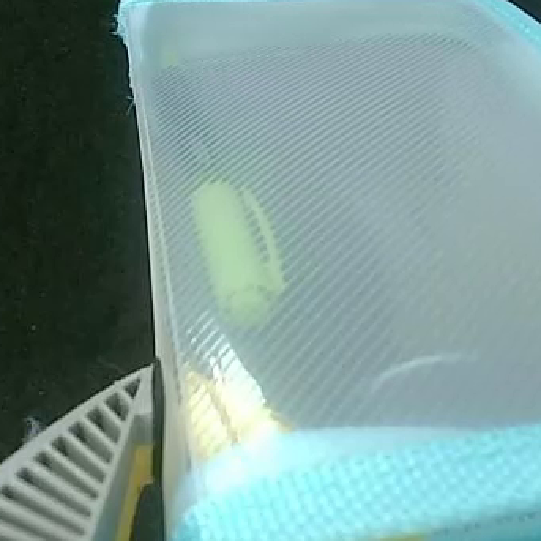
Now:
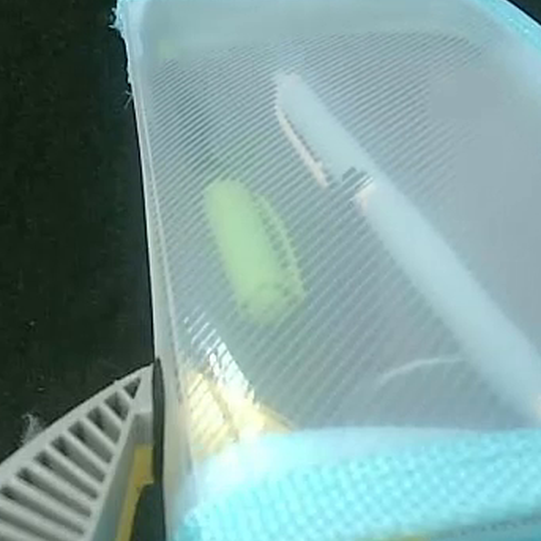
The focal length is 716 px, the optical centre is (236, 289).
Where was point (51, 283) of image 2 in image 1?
[52, 287]
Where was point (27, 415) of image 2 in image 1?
[29, 419]
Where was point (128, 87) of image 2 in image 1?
[130, 93]
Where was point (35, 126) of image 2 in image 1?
[37, 131]
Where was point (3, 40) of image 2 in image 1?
[6, 45]
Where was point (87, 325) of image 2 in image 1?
[88, 330]
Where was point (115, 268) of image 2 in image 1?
[116, 273]
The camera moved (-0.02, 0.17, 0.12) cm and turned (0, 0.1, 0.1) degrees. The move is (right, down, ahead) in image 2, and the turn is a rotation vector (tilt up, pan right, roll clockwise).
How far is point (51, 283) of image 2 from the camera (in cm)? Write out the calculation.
Match in image 1: (52, 287)
Lens distortion: small
Without the rotation = (52, 287) rotated by (0, -0.1, -0.1) degrees = (51, 287)
Parallax in y = 287 − 283 = 4 px, too small to triangulate
Depth ≈ 23.0 cm
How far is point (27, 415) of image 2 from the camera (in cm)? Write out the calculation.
Match in image 1: (29, 419)
Lens distortion: small
Without the rotation = (29, 419) rotated by (0, -0.1, -0.1) degrees = (28, 419)
Parallax in y = 419 − 415 = 4 px, too small to triangulate
Depth ≈ 21.5 cm
